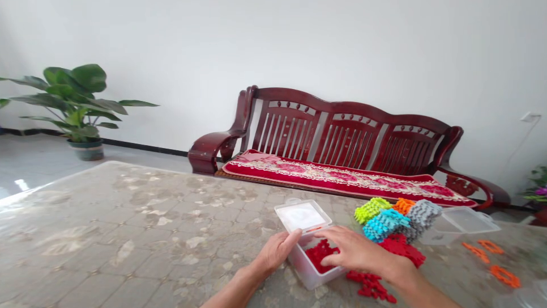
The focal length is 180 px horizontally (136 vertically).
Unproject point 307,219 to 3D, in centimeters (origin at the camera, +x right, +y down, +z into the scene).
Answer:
(8.3, 21.0, 40.9)

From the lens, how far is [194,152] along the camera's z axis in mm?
947

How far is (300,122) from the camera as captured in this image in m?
1.377

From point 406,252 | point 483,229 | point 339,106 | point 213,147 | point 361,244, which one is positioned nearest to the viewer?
point 361,244

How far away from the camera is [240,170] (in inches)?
40.23

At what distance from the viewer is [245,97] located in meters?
1.330

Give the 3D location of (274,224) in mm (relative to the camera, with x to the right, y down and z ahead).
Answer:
(4, 259, 483)

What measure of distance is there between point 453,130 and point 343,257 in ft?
5.416

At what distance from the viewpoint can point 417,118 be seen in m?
1.235

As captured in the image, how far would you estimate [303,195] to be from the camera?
2.079ft

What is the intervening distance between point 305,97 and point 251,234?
122.5cm

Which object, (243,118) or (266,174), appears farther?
(243,118)

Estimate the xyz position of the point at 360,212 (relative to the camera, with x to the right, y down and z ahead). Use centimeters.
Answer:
(27.5, 24.9, 51.4)

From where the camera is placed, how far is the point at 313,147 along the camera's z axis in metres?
1.406

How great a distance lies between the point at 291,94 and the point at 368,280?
1359 millimetres

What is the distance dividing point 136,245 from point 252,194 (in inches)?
11.89

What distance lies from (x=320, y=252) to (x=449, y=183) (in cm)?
152.7

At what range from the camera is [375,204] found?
1.583 ft

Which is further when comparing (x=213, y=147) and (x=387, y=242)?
(x=213, y=147)

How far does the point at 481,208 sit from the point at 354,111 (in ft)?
3.826

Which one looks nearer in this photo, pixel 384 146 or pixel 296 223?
pixel 296 223

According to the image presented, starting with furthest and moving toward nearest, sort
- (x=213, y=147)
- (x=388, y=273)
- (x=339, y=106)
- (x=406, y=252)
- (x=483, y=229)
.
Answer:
(x=339, y=106), (x=213, y=147), (x=483, y=229), (x=406, y=252), (x=388, y=273)

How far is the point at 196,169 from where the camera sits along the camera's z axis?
100.4 centimetres
